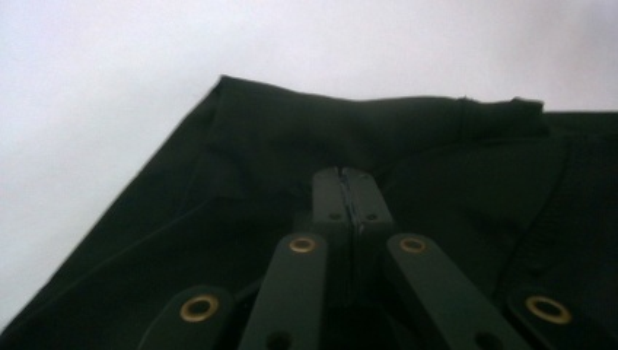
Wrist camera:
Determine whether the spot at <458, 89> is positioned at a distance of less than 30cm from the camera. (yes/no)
yes
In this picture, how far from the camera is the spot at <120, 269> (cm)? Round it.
8cm
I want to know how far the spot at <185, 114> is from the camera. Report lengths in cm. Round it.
13cm
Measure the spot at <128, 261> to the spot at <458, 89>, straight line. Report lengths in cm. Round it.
16cm
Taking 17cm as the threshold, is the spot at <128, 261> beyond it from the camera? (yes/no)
no
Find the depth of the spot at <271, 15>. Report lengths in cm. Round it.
17cm
